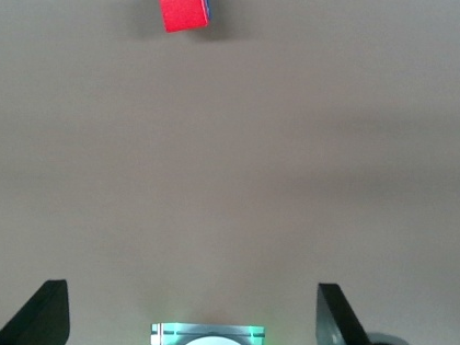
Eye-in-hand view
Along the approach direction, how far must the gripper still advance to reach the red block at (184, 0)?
0.349 metres.
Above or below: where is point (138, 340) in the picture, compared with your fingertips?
Below.
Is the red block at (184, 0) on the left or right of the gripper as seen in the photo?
Left.
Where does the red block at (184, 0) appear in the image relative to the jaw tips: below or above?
Above.
